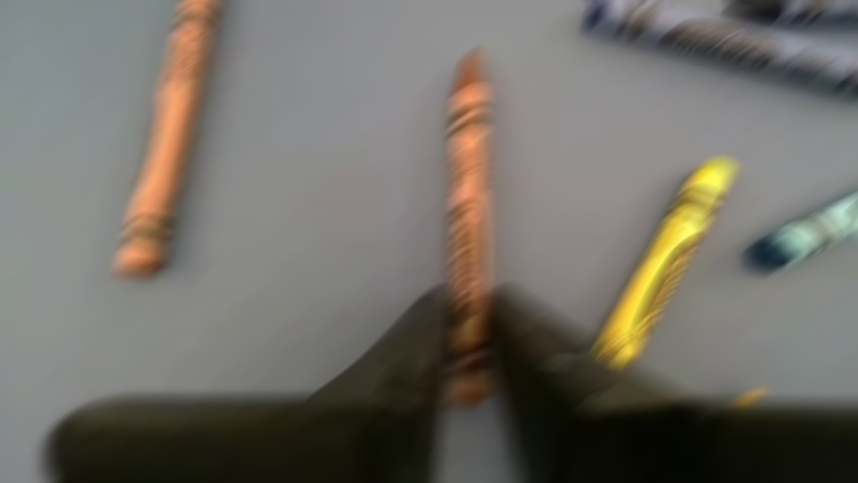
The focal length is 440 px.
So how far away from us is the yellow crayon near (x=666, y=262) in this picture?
about 10.6cm
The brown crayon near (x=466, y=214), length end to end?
about 9.0cm
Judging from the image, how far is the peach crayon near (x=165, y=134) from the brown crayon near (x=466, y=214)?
about 8.0cm
